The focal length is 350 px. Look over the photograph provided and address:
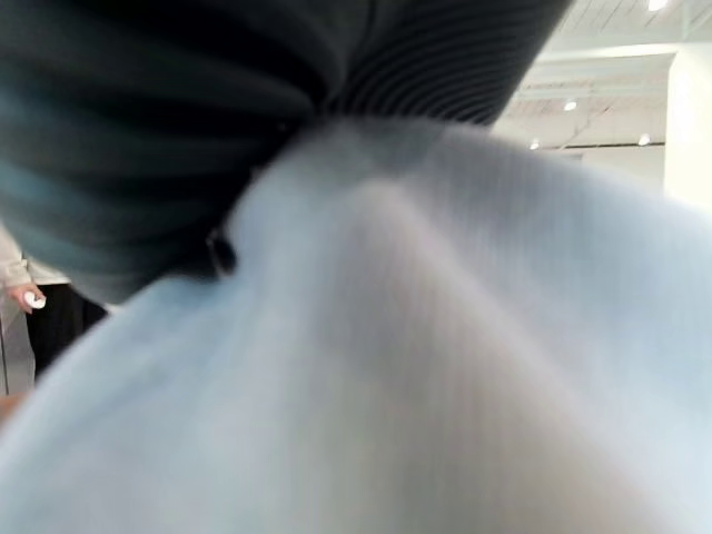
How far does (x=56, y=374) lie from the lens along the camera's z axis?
0.07 m

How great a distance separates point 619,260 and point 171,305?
9.2 centimetres

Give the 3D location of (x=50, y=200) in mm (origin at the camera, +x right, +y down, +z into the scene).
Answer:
(-52, -15, 63)

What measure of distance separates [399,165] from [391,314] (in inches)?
1.34

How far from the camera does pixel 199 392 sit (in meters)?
0.07

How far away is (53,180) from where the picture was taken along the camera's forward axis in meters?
0.06

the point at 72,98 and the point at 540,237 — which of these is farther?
the point at 540,237

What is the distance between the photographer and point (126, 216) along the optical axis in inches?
2.55

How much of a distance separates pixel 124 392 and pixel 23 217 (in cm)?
3.9

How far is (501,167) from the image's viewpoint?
78mm

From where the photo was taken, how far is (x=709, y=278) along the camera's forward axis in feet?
0.22

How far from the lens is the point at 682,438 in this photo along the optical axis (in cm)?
5.8

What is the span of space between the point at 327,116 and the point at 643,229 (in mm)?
69

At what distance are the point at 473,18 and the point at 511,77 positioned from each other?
0.063 ft

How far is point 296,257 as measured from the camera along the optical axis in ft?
0.22

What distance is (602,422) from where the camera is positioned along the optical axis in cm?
5.7

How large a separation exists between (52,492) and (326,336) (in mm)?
54

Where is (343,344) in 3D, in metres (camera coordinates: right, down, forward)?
(0.001, 0.011, 0.061)

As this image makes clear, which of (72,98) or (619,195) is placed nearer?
(72,98)

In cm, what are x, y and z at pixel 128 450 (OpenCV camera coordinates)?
(-3.8, 3.0, 6.3)
